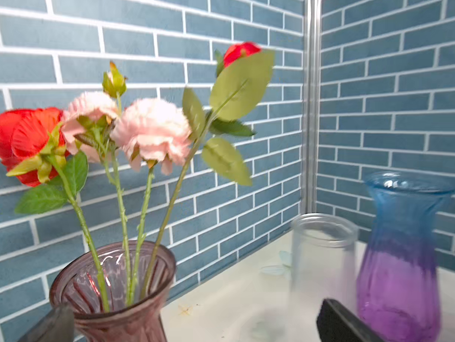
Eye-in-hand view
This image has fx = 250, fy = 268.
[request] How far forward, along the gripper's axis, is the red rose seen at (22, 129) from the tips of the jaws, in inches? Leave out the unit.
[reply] 7.1
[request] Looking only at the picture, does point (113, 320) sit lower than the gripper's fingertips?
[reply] Yes.
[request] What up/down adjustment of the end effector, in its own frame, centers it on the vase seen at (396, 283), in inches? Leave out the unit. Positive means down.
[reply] 8.4
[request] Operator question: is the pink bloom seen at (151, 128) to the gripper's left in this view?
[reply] Yes.
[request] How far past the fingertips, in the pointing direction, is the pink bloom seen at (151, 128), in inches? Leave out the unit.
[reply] 6.2
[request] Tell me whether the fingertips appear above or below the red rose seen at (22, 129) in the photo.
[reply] Below.
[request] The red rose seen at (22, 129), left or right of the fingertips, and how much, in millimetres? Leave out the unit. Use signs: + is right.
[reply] -179
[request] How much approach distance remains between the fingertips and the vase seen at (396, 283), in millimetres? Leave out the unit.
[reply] 179
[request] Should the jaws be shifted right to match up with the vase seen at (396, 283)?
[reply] Yes.
